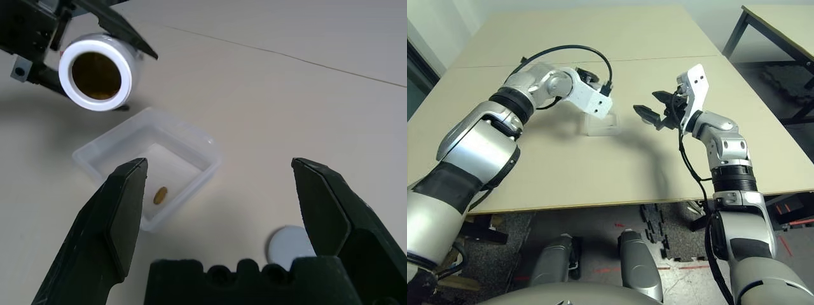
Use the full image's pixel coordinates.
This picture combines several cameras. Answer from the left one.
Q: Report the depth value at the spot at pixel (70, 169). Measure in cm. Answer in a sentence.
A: The camera is separated from the spot at pixel (70, 169) by 27.3 cm.
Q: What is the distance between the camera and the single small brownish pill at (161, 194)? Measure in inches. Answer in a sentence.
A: In camera coordinates, the single small brownish pill at (161, 194) has a depth of 9.6 in.
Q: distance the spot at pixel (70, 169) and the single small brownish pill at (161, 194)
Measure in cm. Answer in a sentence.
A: The distance separating the spot at pixel (70, 169) and the single small brownish pill at (161, 194) is roughly 11.0 cm.
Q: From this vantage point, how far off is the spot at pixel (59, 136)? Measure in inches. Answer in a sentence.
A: Measured from the camera, the spot at pixel (59, 136) is 12.4 in away.
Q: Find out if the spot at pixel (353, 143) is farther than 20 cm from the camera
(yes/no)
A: yes
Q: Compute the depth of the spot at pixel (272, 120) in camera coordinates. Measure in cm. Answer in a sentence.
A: The distance from the camera to the spot at pixel (272, 120) is 31.9 cm.
